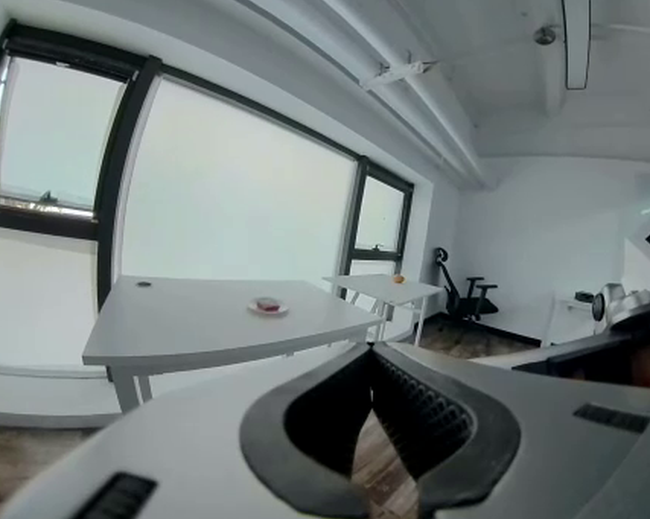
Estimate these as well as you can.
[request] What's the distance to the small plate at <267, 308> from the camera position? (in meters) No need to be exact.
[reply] It's 0.77 meters away.
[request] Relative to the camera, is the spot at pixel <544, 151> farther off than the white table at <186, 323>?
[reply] Yes.
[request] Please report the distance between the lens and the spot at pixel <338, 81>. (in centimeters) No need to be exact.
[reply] 115 centimeters, roughly.
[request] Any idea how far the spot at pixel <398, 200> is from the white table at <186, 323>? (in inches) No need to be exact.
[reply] Somewhere around 86 inches.
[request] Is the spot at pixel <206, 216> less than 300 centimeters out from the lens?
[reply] Yes.
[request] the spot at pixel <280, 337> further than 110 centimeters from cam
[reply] No.
